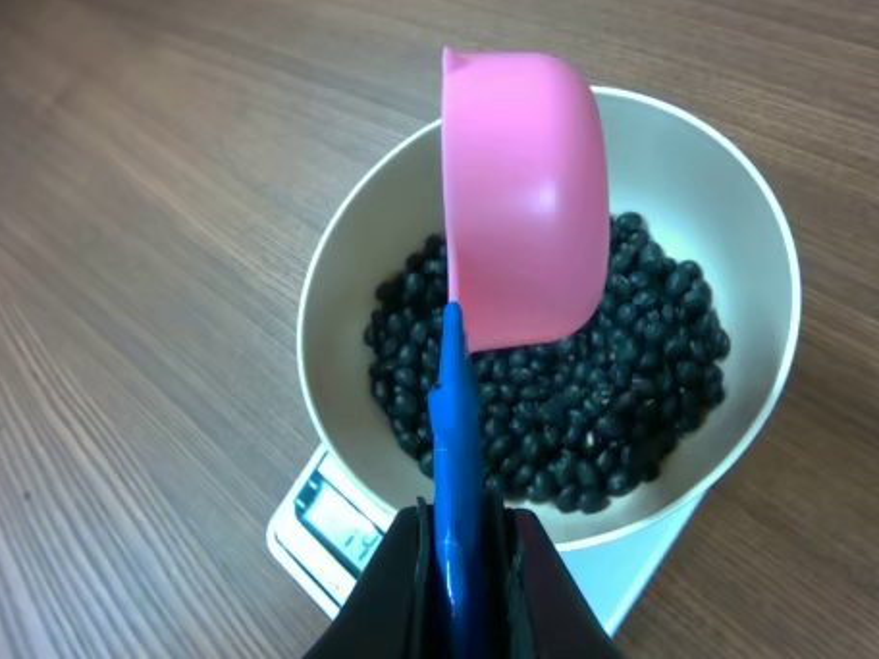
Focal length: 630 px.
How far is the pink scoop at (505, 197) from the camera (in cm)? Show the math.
Actual size ≈ 3.3 cm
Endpoints: (446, 200), (608, 192)
Apparent size = √((608 - 446)² + (200 - 192)²) = 162 px
Depth = focal length × actual size / apparent size = 630 × 3.3 / 162 = 12.8 cm
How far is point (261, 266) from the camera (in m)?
0.383
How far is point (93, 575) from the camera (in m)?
0.335
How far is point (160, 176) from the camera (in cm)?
44.8
